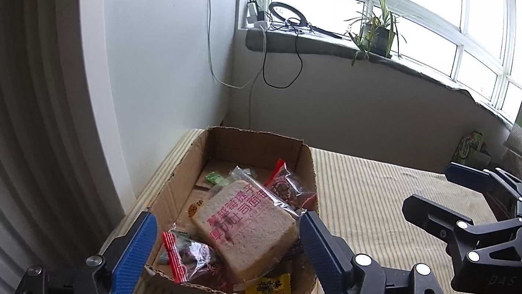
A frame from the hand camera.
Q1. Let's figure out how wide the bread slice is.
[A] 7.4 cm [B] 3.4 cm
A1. A

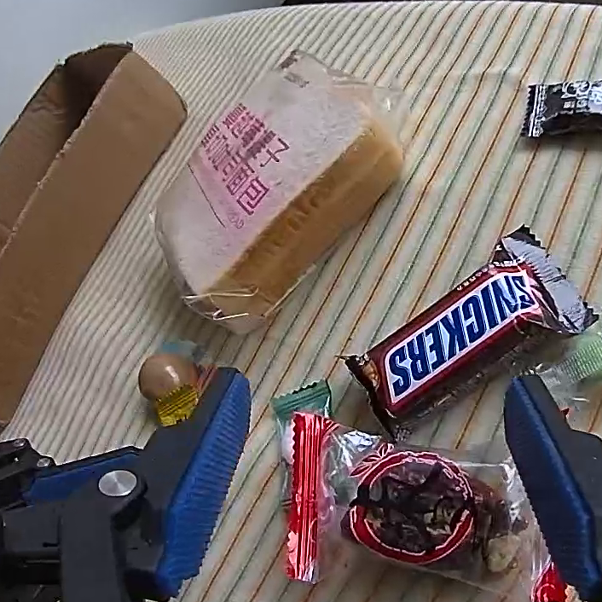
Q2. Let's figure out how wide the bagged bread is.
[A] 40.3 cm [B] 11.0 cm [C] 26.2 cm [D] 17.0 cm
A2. B

